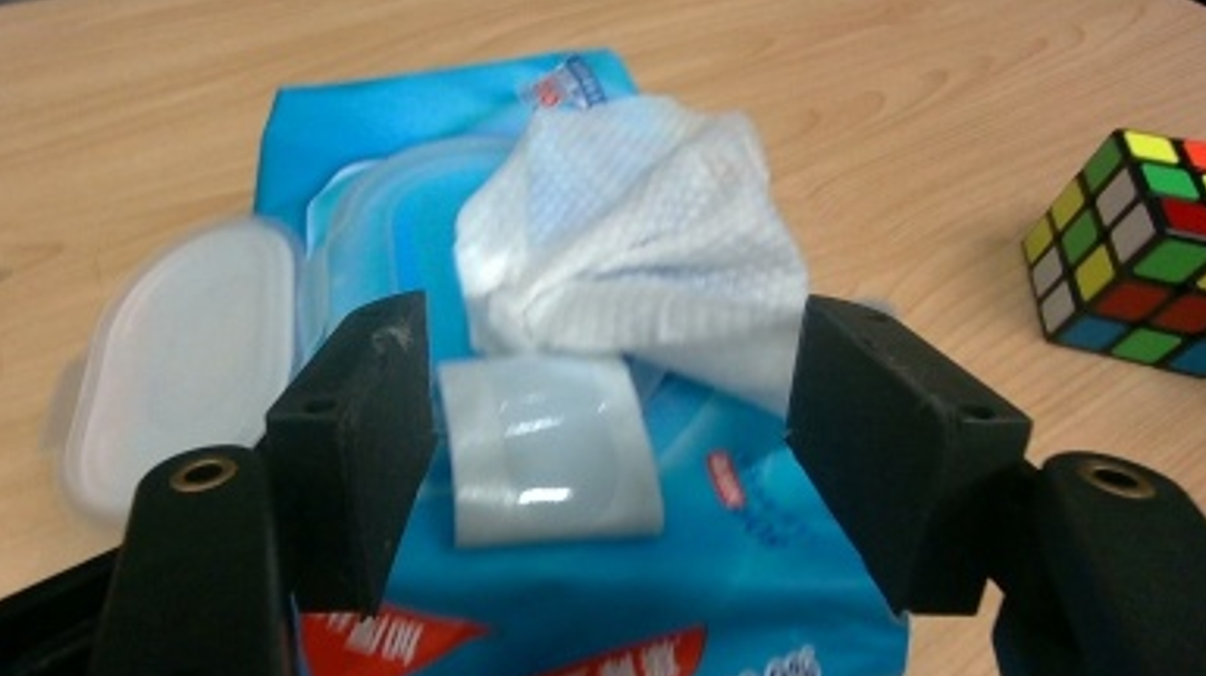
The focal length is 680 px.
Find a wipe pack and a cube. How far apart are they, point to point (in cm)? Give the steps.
Wipe pack: at (728, 605), depth ≈ 11.8 cm
Cube: at (1119, 242), depth ≈ 21.9 cm
Offset across the image ≈ 17.1 cm
Depth offset = 21.9 − 11.8 = 10.1 cm
Straight-line distance = √(offset across the image² + depth offset²) = √(17.1² + 10.1²) = 19.9 cm
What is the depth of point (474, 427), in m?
0.123
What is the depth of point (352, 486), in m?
0.071
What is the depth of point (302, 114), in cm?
20.6
